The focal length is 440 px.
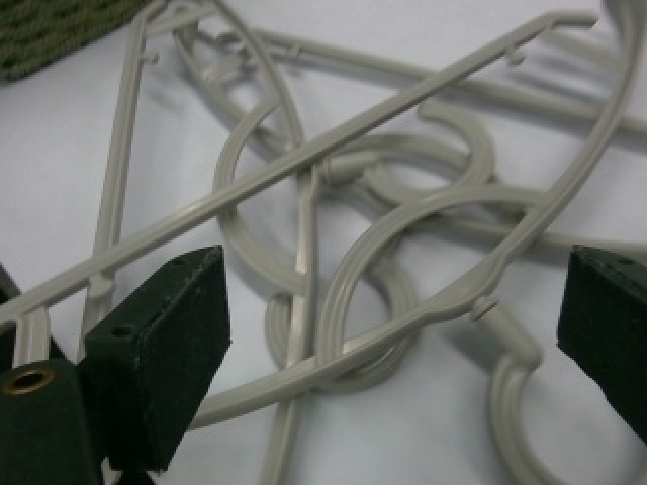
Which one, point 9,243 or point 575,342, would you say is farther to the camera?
point 9,243

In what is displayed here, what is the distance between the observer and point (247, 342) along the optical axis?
0.610 feet

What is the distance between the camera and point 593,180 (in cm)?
20.4

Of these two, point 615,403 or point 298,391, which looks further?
point 298,391

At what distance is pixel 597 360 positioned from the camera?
0.273 feet

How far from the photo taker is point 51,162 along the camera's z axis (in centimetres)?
27.2

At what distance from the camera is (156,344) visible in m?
0.07

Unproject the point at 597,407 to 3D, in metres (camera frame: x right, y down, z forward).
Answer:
(0.098, 0.059, 0.150)

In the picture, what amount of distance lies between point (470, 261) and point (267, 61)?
0.17 m

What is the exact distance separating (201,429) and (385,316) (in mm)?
84

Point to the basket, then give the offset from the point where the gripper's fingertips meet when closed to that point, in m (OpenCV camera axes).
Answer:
[27,31], offset (-0.219, -0.153, 0.203)

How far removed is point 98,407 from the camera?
6.7 centimetres

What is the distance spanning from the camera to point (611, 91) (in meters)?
0.23

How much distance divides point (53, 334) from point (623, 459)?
0.23m

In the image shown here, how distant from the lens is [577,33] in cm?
26.8

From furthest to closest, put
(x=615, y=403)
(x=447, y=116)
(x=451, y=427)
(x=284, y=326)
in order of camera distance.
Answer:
(x=447, y=116) > (x=284, y=326) > (x=451, y=427) > (x=615, y=403)

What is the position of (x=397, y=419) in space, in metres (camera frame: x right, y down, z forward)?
(0.027, 0.065, 0.159)

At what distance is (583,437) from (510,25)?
254mm
